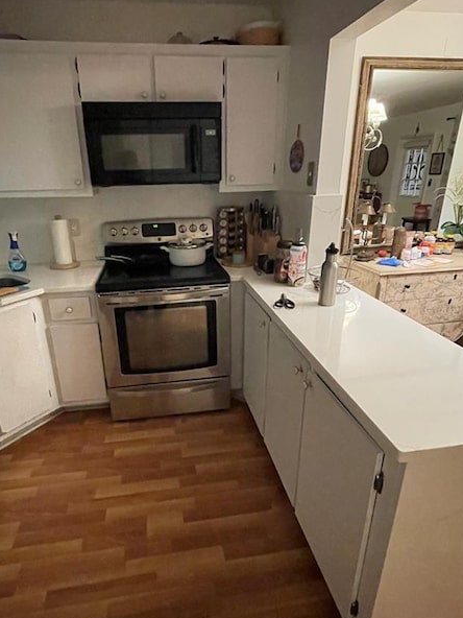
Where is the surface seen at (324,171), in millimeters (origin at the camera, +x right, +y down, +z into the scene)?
(488, -740, 1939)

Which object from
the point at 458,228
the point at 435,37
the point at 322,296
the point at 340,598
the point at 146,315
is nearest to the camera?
the point at 340,598

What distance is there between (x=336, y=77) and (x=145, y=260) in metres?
1.50

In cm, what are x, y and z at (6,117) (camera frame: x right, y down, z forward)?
(-131, -111, 190)

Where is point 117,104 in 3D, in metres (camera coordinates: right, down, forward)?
(-0.64, -1.13, 1.88)

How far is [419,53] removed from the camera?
2.41 meters

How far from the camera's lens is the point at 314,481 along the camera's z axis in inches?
53.6

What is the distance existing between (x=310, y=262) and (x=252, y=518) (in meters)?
1.39

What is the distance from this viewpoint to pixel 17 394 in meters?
1.95

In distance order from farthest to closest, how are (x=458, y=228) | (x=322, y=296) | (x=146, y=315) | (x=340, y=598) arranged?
(x=458, y=228) → (x=146, y=315) → (x=322, y=296) → (x=340, y=598)

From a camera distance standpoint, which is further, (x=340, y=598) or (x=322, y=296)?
(x=322, y=296)

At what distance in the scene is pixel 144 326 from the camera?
2.06m

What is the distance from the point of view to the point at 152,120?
6.38 ft

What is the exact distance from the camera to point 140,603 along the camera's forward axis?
134 cm

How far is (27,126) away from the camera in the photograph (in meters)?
1.94

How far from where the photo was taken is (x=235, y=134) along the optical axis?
2.19 metres

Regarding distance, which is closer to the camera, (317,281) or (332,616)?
(332,616)

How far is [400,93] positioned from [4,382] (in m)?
3.10

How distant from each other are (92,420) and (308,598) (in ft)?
5.01

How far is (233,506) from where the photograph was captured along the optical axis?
5.70ft

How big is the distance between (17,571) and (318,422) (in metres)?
1.38

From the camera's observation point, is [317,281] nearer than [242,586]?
No

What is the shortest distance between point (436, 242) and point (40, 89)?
9.74 ft
